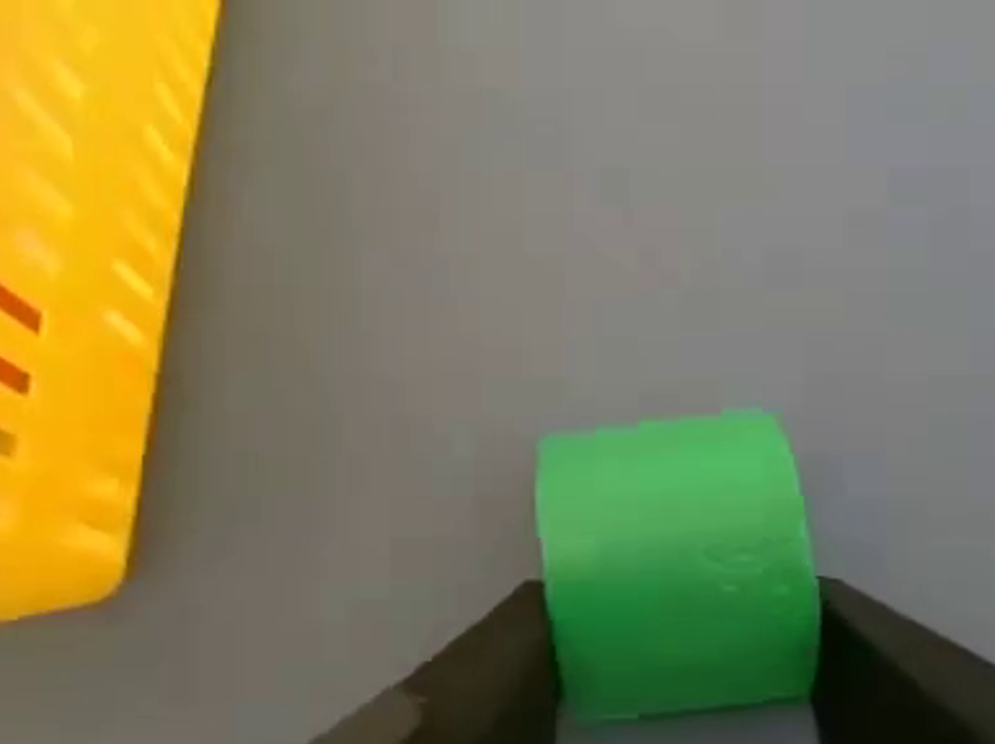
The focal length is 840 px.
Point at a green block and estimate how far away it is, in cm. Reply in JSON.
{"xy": [668, 499], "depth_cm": 9.5}
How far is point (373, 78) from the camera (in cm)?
12.7
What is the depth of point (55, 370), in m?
0.092
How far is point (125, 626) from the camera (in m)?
0.108
